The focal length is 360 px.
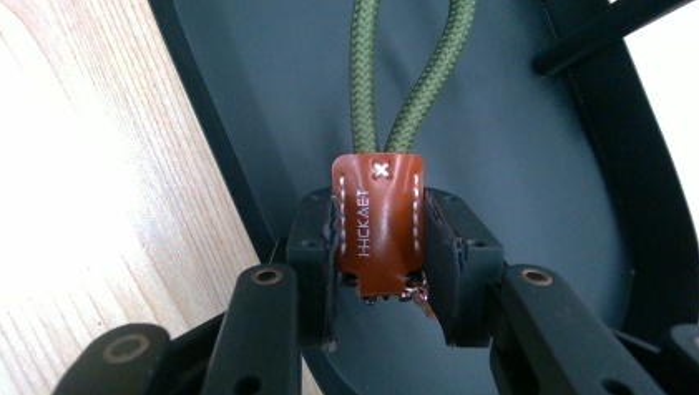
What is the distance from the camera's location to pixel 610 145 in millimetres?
154

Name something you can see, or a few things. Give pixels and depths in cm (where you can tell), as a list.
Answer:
- tray floor [510, 148]: 16.0 cm
- doubled green braided cord [432, 82]

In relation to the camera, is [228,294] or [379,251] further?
[228,294]

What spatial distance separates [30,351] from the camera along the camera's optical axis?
0.499 feet

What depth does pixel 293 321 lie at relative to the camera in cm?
5.8

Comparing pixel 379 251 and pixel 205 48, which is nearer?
pixel 379 251

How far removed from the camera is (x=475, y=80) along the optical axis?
159 millimetres

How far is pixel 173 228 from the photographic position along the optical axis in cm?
15.4

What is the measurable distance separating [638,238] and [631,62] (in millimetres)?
75

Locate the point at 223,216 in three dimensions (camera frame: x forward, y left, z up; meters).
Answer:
(0.155, 0.054, -0.008)

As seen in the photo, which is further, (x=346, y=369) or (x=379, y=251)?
(x=346, y=369)

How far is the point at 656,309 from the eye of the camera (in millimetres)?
152

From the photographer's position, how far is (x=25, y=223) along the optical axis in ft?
0.496

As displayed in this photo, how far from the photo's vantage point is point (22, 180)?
0.151 metres

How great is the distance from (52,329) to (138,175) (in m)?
0.075

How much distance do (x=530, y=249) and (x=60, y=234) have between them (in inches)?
8.04

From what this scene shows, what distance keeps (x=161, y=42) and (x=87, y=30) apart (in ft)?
0.103

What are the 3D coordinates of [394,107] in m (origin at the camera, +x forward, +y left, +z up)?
(0.158, -0.020, 0.039)
